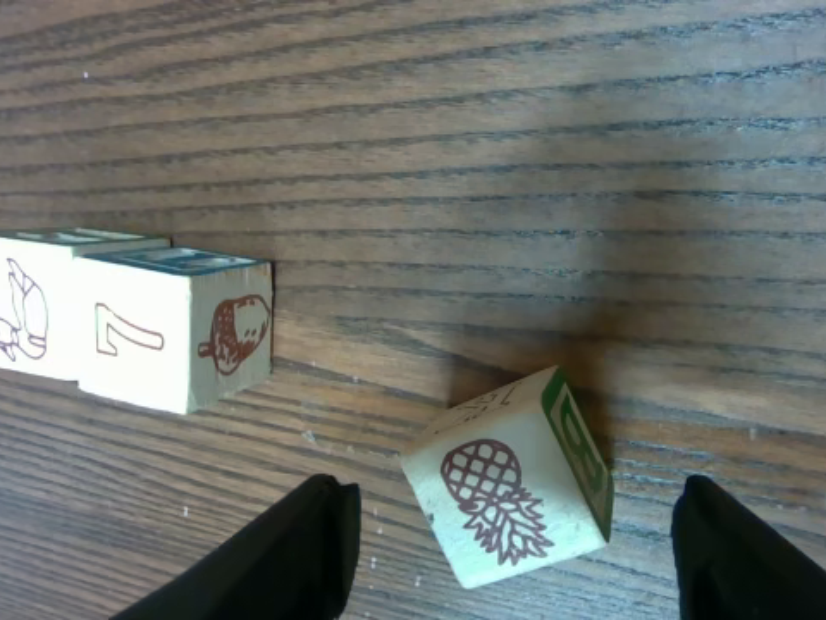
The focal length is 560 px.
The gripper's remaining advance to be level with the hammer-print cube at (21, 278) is 40 millimetres.
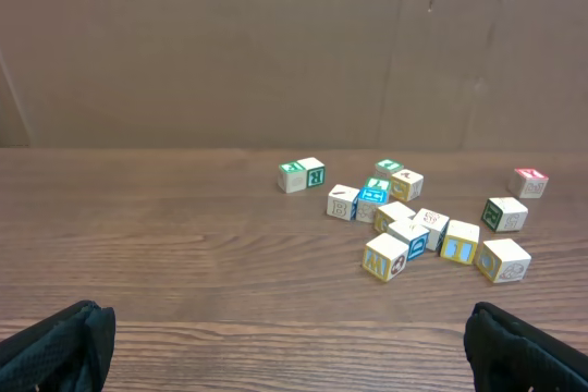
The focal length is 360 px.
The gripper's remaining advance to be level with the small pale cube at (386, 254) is 202 millimetres.
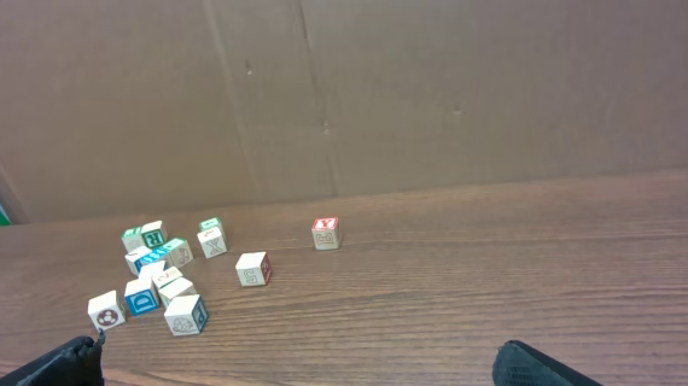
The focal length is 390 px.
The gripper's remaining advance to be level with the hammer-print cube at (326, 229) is 371 millimetres.
